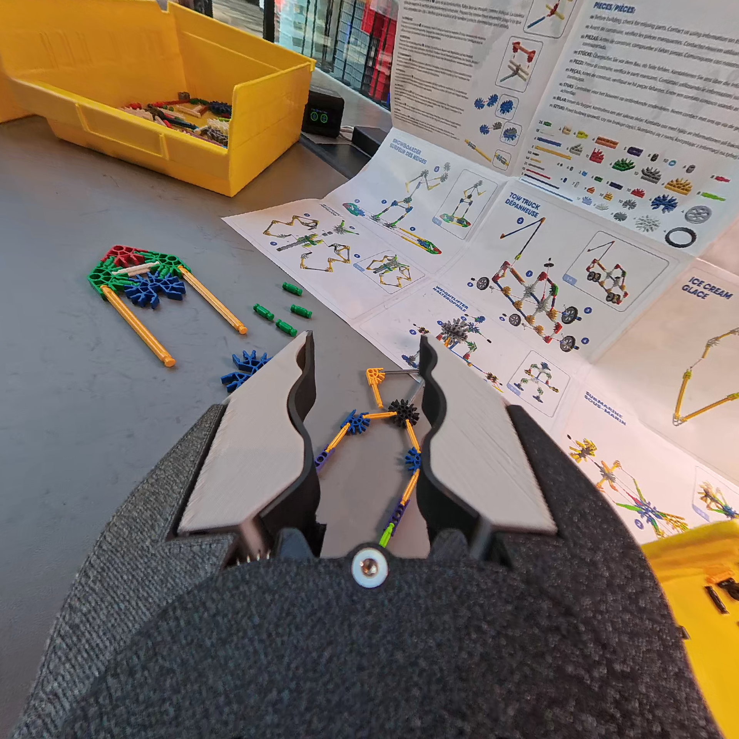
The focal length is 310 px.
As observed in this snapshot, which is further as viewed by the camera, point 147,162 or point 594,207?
point 147,162

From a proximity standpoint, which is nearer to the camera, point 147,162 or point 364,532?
point 364,532

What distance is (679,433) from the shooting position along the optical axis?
286 millimetres

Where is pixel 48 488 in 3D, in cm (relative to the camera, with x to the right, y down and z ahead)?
(-15.1, 5.6, 14.6)

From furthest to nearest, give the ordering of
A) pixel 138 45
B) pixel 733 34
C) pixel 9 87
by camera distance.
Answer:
pixel 138 45 > pixel 9 87 > pixel 733 34

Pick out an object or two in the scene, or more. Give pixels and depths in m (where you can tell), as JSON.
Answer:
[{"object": "folded instruction sheet", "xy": [520, 259], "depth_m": 0.347}, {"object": "blue snowflake connector", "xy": [244, 370]}]

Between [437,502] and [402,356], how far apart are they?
0.660 feet

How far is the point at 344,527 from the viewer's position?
0.557 feet

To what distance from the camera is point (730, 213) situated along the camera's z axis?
0.788 feet

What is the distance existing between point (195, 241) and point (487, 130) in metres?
0.323

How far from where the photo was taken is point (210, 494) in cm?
6.8

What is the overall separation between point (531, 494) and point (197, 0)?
4.508 m

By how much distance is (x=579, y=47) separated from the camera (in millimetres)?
259

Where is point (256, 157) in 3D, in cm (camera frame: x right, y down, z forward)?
(-13.6, -25.5, 37.3)

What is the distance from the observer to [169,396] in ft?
0.621

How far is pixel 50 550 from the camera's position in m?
0.133

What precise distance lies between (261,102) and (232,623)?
43.8 cm

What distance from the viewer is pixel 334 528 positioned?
0.168 metres
